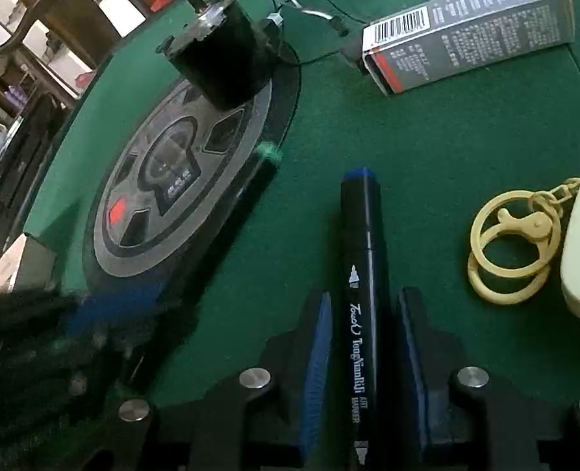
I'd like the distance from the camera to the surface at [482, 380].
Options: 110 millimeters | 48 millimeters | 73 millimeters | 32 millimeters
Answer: 73 millimeters
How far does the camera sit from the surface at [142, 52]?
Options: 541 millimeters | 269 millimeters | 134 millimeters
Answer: 541 millimeters
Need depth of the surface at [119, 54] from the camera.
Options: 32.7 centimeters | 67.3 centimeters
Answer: 67.3 centimeters
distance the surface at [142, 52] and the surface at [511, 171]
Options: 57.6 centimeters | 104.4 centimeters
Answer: 57.6 centimeters
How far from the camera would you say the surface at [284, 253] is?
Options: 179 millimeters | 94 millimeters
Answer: 179 millimeters
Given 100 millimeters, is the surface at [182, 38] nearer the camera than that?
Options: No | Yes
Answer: No
